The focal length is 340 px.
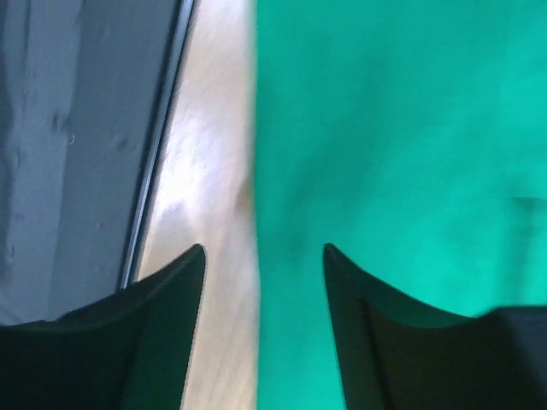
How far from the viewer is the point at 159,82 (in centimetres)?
16.4

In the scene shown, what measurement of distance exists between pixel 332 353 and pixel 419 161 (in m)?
0.13

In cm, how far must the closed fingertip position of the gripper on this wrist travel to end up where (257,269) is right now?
5.3

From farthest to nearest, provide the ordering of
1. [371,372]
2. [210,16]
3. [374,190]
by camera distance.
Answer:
1. [374,190]
2. [210,16]
3. [371,372]

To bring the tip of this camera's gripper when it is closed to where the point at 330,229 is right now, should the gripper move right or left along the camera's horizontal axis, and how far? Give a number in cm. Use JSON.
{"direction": "right", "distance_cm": 3.6}

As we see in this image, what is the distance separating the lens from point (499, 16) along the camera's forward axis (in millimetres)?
147

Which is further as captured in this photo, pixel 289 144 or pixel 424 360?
pixel 289 144

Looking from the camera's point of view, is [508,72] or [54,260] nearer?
[508,72]

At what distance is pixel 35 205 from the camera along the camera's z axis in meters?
0.19

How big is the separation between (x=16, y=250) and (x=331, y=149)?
19.3 cm

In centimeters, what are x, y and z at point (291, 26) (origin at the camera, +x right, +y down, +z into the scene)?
(0.7, -8.2, 15.3)

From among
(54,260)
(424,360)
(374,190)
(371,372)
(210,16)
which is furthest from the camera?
(54,260)

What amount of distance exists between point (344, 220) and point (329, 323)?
68 mm

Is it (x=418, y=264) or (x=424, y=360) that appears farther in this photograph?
(x=418, y=264)

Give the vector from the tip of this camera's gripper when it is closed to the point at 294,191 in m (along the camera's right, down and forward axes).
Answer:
(0.016, -0.028, 0.031)

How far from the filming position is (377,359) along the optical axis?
0.07 m

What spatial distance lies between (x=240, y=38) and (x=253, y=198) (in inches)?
3.12

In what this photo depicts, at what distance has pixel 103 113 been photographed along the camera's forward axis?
0.17 m

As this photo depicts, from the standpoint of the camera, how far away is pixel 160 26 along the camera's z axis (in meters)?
0.16

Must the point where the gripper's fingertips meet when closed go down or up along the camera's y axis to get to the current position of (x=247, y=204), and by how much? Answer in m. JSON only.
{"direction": "up", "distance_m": 0.021}

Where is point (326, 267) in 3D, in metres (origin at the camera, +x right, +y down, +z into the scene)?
(0.022, 0.027, 0.147)

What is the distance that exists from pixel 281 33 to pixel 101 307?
5.33 inches

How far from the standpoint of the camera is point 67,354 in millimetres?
54

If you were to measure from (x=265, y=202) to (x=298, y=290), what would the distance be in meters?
0.06

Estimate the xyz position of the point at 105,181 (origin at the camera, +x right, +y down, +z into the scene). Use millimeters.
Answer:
(-93, -14, 183)

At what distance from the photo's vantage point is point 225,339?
0.714 feet

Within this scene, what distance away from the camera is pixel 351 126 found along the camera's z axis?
0.551 ft
